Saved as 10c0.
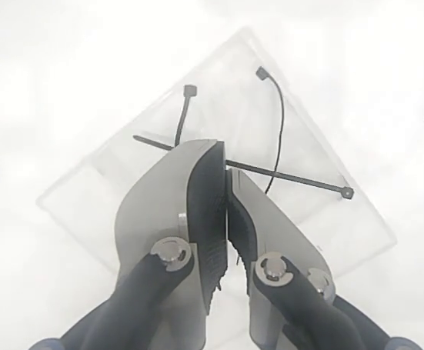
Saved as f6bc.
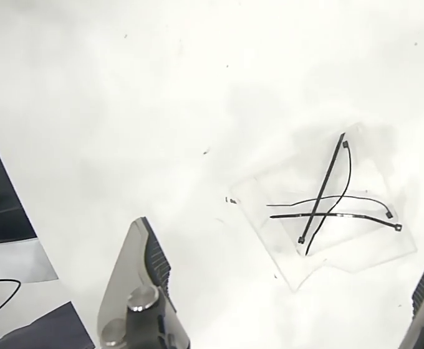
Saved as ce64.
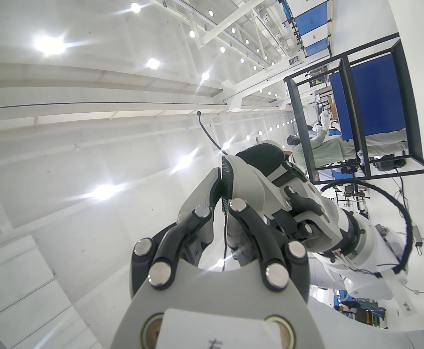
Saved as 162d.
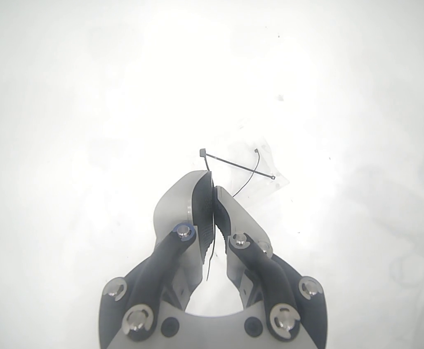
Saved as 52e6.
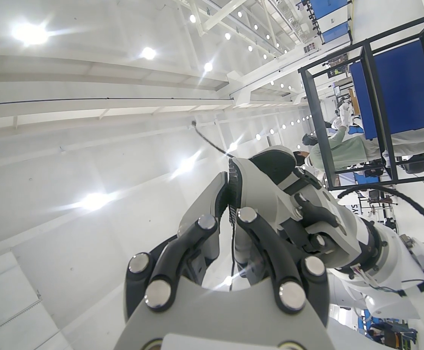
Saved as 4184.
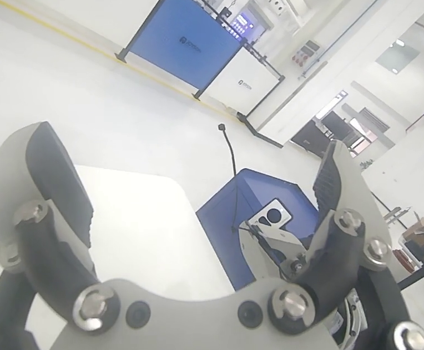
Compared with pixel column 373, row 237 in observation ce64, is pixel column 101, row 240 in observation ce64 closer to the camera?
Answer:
No
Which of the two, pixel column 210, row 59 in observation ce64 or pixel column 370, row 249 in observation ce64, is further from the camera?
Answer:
The more distant is pixel column 210, row 59 in observation ce64.
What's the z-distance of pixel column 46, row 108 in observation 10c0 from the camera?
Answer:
I'd estimate 6.5 in.
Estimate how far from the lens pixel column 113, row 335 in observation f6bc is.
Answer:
Maybe 3.4 in.
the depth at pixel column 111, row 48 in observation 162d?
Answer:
Roughly 10.7 in.
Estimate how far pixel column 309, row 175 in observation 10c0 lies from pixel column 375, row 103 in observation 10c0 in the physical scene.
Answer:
It comes to 1.7 in.
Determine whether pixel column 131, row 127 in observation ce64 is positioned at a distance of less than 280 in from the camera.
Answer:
Yes
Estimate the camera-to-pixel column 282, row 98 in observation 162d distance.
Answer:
10.6 in from the camera.
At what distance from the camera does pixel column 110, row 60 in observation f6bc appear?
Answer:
Looks like 9.3 in.
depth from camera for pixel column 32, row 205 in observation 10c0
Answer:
Approximately 7.2 in.
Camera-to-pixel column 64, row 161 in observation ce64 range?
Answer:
Roughly 100.7 in.
